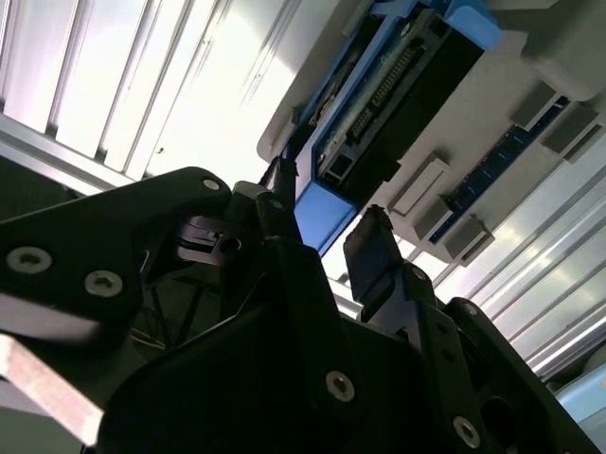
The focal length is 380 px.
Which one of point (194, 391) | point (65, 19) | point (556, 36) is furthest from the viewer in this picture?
point (65, 19)

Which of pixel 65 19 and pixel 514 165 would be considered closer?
pixel 65 19

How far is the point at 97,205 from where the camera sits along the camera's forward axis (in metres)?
0.079

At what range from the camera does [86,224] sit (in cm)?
7.4

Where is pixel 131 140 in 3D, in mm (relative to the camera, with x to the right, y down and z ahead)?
(-136, -68, 298)

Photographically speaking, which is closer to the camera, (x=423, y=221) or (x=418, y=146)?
(x=418, y=146)

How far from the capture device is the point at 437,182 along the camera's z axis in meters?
0.294

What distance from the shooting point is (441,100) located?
0.128 meters

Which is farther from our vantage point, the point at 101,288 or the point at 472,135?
the point at 472,135

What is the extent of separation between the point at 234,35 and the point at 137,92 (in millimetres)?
85

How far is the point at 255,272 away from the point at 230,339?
2.6 cm

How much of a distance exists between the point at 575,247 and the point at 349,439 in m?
0.374

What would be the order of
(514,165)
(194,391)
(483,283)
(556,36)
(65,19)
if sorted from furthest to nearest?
(483,283), (514,165), (65,19), (556,36), (194,391)

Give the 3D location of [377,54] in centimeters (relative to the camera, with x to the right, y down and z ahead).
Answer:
(3.0, -6.8, 14.9)

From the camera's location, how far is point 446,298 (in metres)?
0.374

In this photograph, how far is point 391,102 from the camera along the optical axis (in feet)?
0.425

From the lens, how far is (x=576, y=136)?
0.854 feet

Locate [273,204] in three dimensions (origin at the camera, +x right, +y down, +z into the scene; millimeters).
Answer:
(-8, -6, 110)

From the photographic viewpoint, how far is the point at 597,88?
13.4 centimetres

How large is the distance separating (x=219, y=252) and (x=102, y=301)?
0.044m

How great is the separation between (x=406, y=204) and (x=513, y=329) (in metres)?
0.209

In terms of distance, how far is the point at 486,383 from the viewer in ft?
0.315
